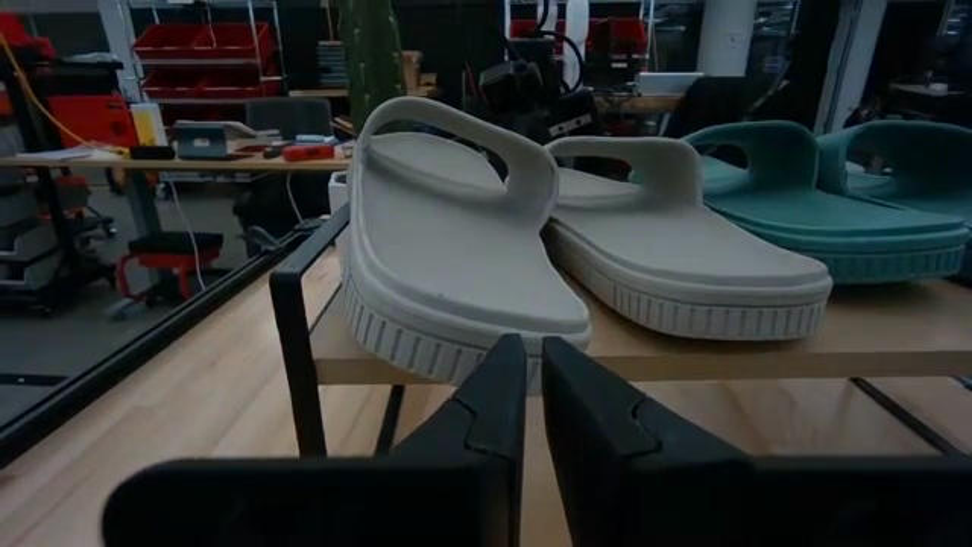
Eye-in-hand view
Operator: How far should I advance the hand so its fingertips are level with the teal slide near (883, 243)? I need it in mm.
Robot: Approximately 140 millimetres.
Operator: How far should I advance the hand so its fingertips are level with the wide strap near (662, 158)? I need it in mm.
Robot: Approximately 204 millimetres.
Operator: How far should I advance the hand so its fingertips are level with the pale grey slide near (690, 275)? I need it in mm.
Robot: Approximately 99 millimetres.
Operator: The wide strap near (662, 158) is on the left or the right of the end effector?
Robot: Right.
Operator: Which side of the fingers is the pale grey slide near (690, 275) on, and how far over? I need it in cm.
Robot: Right by 7.4 centimetres.
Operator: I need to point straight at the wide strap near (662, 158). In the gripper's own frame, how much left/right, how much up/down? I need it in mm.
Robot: Right by 93 millimetres and up by 22 millimetres.
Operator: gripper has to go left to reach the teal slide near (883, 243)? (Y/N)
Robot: N.
